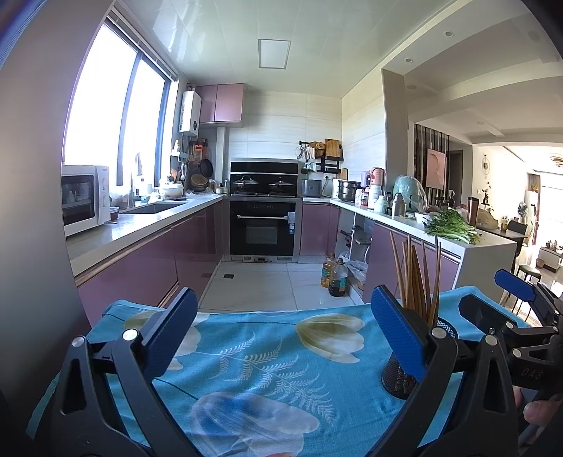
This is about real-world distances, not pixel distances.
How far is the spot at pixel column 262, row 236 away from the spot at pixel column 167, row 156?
1.41 m.

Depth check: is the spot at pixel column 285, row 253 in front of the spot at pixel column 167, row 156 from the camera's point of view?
No.

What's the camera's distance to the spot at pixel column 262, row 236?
2.47 m.

